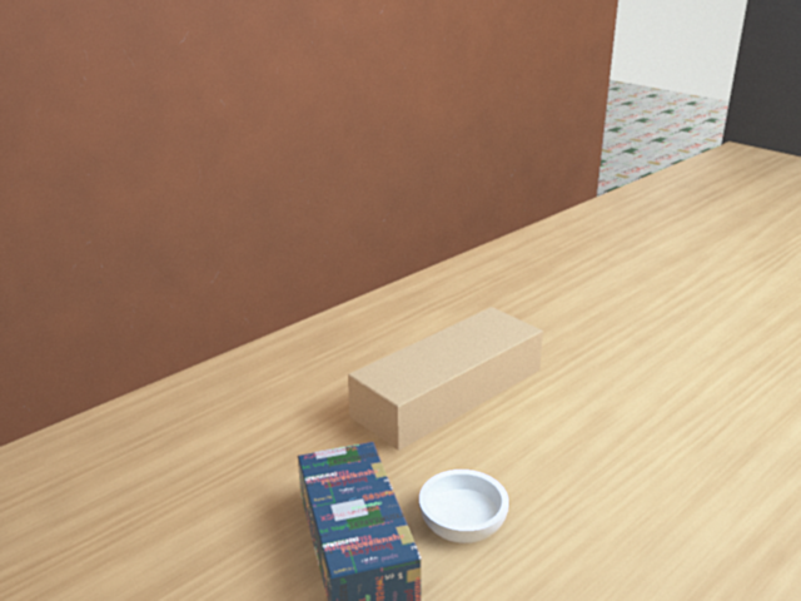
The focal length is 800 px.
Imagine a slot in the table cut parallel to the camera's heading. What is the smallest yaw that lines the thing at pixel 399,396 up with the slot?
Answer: 49°
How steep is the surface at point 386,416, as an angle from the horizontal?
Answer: 90°
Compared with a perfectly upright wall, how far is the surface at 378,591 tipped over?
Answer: 0°
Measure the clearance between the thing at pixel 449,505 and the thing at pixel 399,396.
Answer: 5 centimetres
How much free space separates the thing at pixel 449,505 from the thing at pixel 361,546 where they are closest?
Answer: 2 centimetres
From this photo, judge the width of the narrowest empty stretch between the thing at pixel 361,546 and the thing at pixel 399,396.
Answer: 4 centimetres
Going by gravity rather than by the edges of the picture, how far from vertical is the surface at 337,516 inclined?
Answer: 90°
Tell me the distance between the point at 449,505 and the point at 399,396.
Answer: 9 centimetres
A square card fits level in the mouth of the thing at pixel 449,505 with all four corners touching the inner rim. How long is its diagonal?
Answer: 5 centimetres
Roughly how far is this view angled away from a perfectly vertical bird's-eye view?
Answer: 62°
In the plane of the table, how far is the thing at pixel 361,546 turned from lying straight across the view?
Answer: 74°
